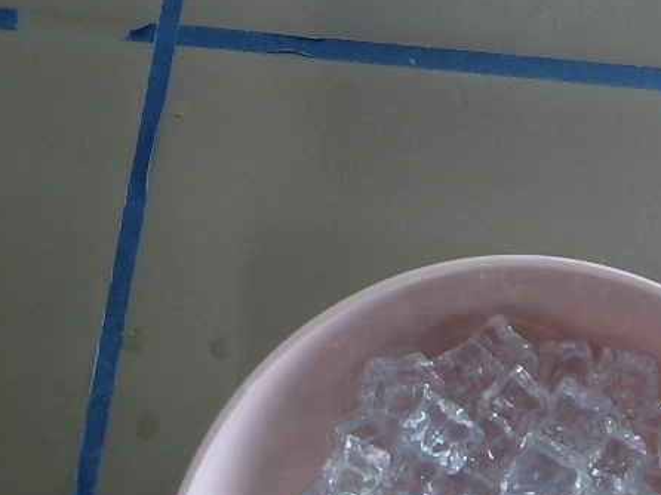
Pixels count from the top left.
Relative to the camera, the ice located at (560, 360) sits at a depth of 250 millimeters.
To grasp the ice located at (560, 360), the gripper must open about 14 millimeters.
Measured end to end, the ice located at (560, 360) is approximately 19 millimeters.
